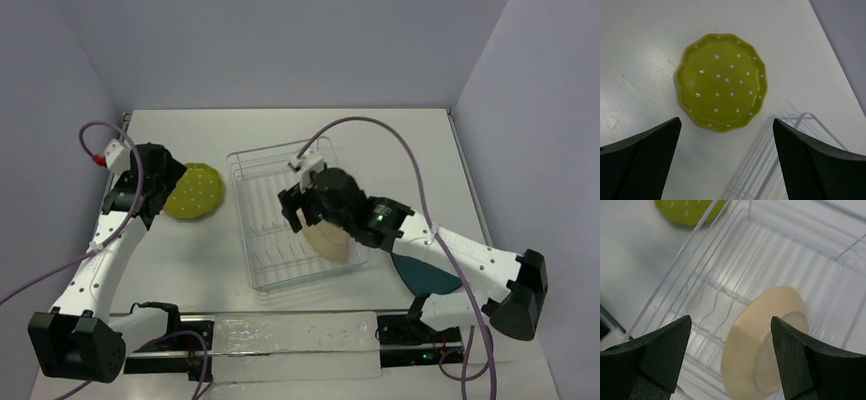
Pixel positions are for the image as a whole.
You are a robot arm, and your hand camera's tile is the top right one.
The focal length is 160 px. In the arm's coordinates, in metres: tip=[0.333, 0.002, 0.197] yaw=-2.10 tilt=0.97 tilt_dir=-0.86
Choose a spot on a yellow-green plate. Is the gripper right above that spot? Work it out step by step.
Yellow-green plate: at (721, 81)
Spot straight below the gripper: (689, 111)
Offset right in the image ≈ 0.063 m
Offset up in the image ≈ 0.060 m
Image right, in the arm's axes = (cos(yaw), sin(yaw)) = (cos(-2.10), sin(-2.10)) = (-0.505, -0.863)
Image up, in the arm's axes = (-sin(yaw), cos(yaw)) = (0.863, -0.505)
Move = offset right · image right + offset up · image up = 0.063 · (-0.505, -0.863) + 0.060 · (0.863, -0.505) = (0.020, -0.085) m
Goal = tip + move = (0.333, 0.002) + (0.020, -0.085) = (0.353, -0.083) m
Length of the move = √(0.020² + (-0.085)²) = 0.087 m
Lined up (within 0.02 m)? 0.087 ≥ 0.02, so no
